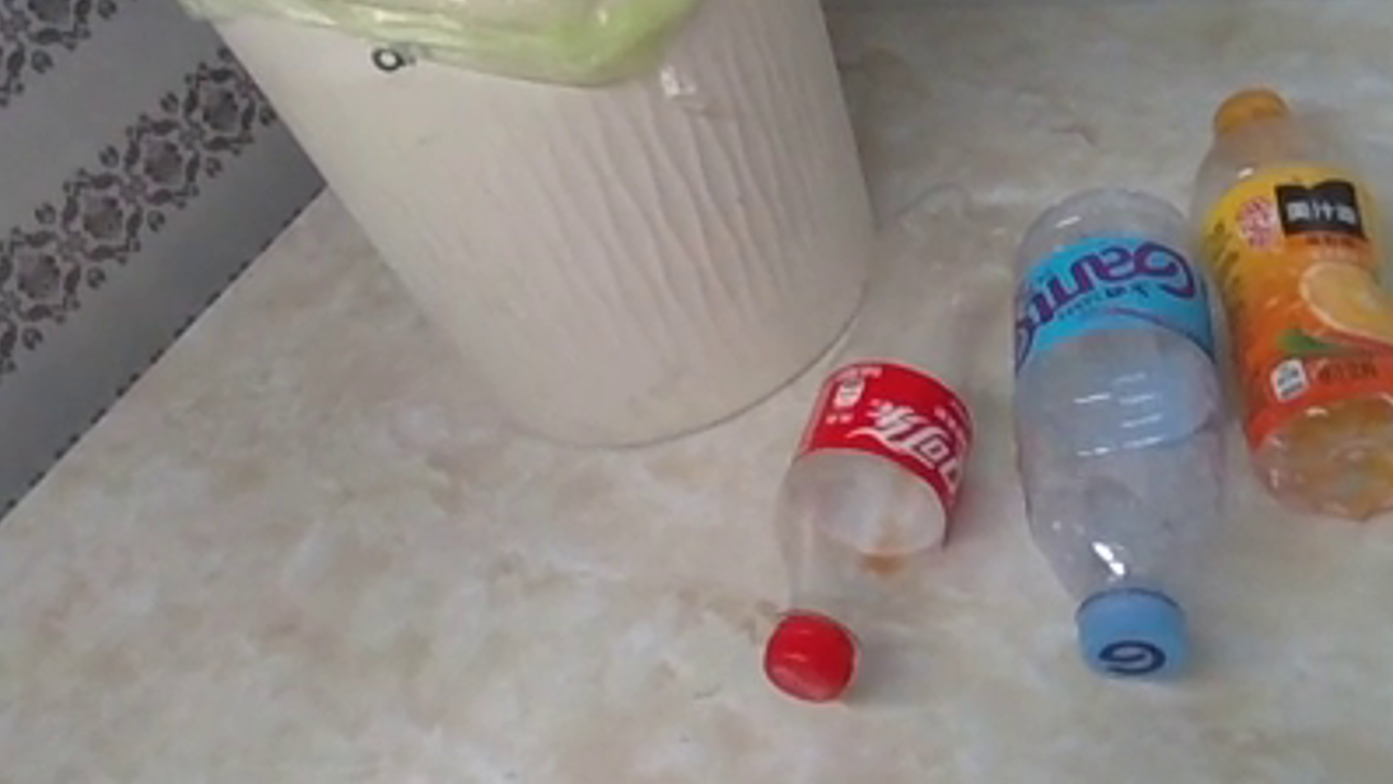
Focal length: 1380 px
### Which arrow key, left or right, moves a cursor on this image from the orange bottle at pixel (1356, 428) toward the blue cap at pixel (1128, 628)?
Left.

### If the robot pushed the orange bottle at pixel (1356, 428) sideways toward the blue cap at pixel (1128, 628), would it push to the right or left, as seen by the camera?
Left.

